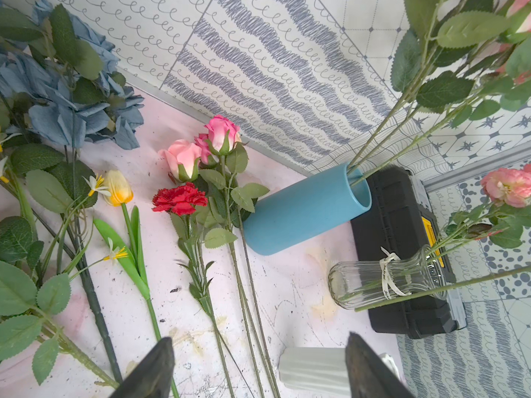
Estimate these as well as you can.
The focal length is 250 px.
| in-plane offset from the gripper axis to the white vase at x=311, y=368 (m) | right 0.078; down 0.286 |
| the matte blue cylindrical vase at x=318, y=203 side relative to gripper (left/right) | right |
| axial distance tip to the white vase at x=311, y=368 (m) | 0.173 |
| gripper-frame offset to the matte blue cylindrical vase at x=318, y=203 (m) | right 0.083; down 0.065; forward 0.257 |
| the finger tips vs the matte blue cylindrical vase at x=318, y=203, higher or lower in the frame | lower |
